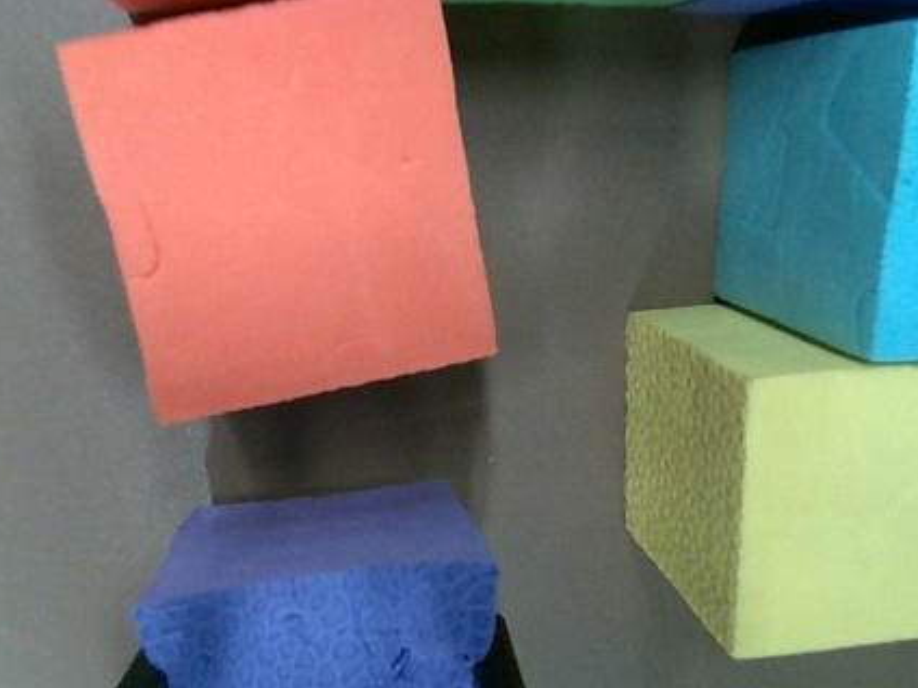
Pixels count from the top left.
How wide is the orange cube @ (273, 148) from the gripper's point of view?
5.6 cm

